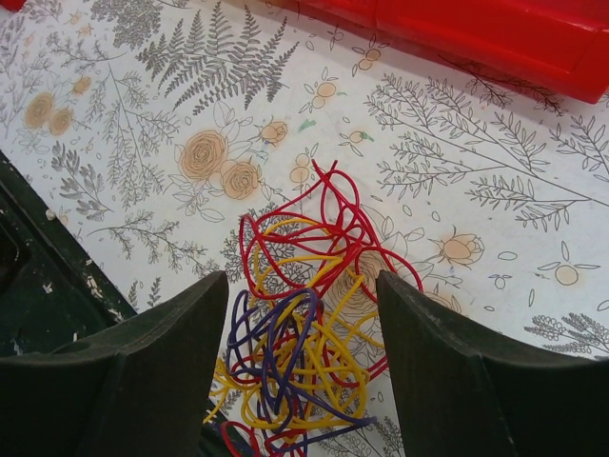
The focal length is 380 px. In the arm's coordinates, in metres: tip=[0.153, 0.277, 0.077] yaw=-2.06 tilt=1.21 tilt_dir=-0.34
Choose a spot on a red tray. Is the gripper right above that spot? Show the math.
Red tray: pixel (550, 43)
Spot straight below the gripper: (336, 296)
Error right in the picture ≈ 0.108 m
Error up in the picture ≈ 0.103 m
Picture right, in the arm's axes = (cos(yaw), sin(yaw)) = (cos(-2.06), sin(-2.06)) = (-0.470, -0.883)
Picture up, in the arm's axes = (-sin(yaw), cos(yaw)) = (0.883, -0.470)
Move = error right * picture right + error up * picture up = 0.108 * (-0.470, -0.883) + 0.103 * (0.883, -0.470) = (0.040, -0.144) m
Goal = tip + move = (0.153, 0.277) + (0.040, -0.144) = (0.193, 0.133) m
Distance to move = sqrt(0.040^2 + (-0.144)^2) = 0.149 m
Lined up (within 0.02 m)? 0.149 >= 0.02, so no
